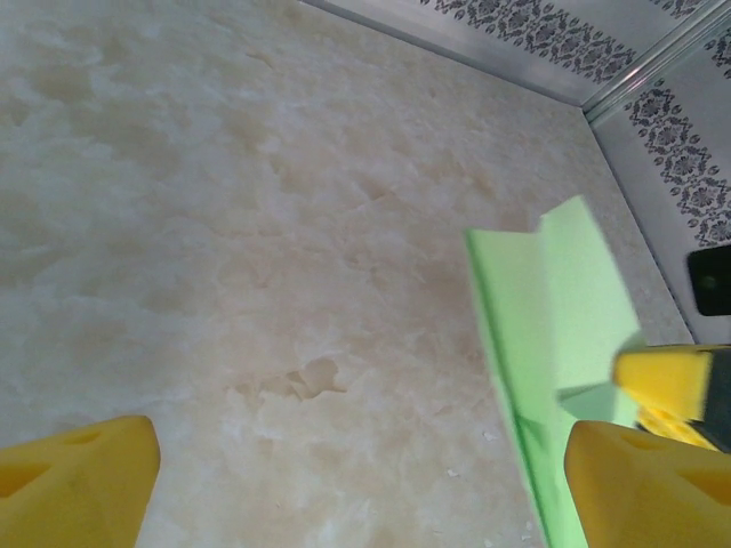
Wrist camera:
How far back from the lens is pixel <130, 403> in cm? about 25.4 centimeters
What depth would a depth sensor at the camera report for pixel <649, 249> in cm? about 69.5 centimeters
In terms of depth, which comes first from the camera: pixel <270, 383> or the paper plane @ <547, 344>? the paper plane @ <547, 344>
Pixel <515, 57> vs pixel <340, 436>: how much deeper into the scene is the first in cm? about 37.6 centimeters
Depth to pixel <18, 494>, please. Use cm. about 6.3 centimeters
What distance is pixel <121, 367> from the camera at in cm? about 26.1 centimeters
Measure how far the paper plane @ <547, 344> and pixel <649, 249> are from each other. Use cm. about 59.7 centimeters
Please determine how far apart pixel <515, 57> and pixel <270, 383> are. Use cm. about 63.7 centimeters
